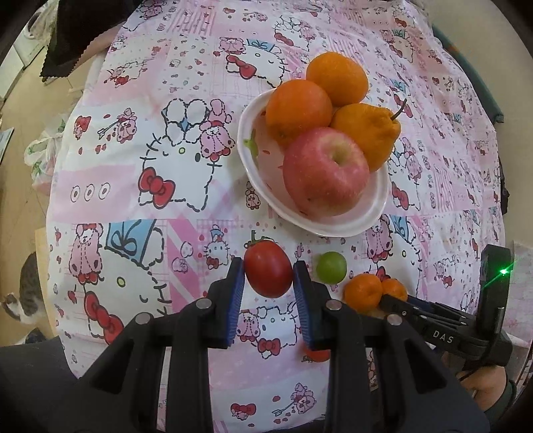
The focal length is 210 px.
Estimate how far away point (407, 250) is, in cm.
23.7
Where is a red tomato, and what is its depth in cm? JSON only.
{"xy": [268, 268], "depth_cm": 11.7}
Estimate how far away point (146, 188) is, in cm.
16.9
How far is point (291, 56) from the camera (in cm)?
27.3
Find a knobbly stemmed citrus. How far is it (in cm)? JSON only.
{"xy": [366, 133], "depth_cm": 18.0}
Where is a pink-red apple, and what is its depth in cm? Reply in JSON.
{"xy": [325, 172], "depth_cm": 15.0}
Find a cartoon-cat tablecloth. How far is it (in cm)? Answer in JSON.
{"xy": [140, 173], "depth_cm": 17.0}
